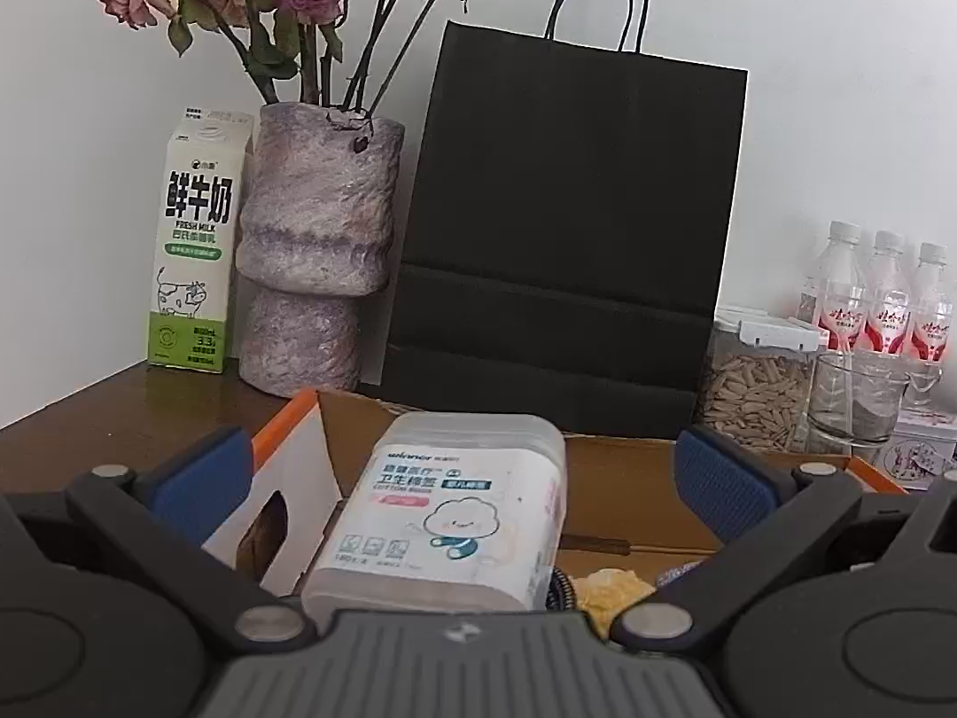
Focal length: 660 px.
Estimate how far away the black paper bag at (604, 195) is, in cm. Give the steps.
Actual span: about 24.6 cm
Edge pixels: (419, 162), (728, 218)
Apparent span = sqrt((728 - 419)^2 + (218 - 162)^2) = 314 px
Depth = focal length * actual span / apparent span = 660 * 24.6 / 314 = 51.7 cm
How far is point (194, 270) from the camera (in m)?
0.540
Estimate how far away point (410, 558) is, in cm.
16.2
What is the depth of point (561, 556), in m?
0.337
